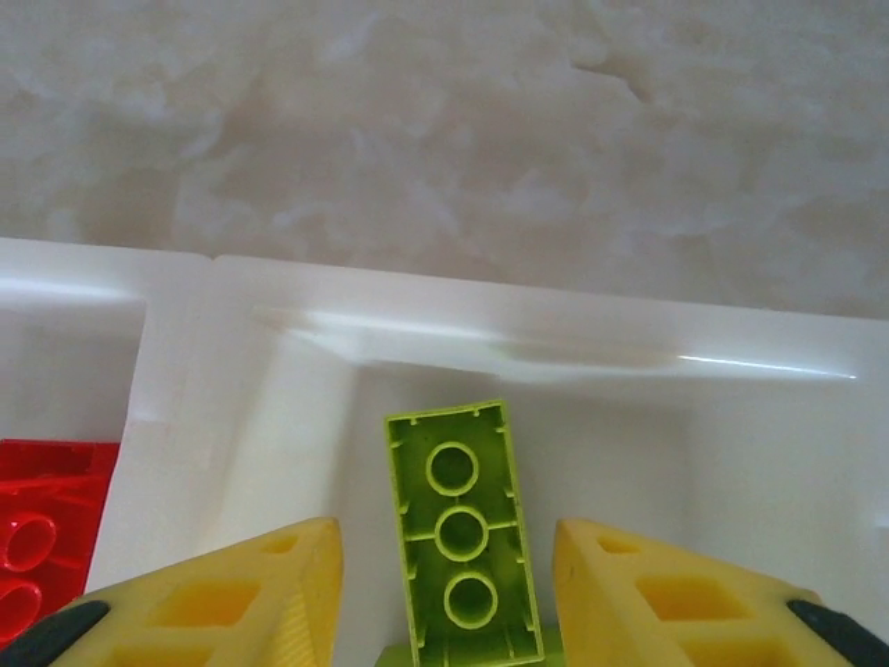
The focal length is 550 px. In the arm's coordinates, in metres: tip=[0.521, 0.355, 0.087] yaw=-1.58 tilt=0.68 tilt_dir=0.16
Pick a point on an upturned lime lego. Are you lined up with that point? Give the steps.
Upturned lime lego: at (459, 542)
Going straight down, the gripper lands at: (471, 518)
Gap right in the image ≈ -0.003 m
Gap up in the image ≈ -0.006 m
Image right, in the arm's axes = (cos(yaw), sin(yaw)) = (cos(-1.58), sin(-1.58)) = (-0.009, -1.000)
Image up, in the arm's axes = (-sin(yaw), cos(yaw)) = (1.000, -0.009)
Move = gap right · image right + gap up · image up = -0.003 · (-0.009, -1.000) + (-0.006) · (1.000, -0.009) = (-0.006, 0.003) m
Goal = tip + move = (0.521, 0.355) + (-0.006, 0.003) = (0.515, 0.358) m
Distance to move = √((-0.006)² + 0.003²) = 0.007 m
Lined up (within 0.02 m)? 0.007 < 0.02, so yes
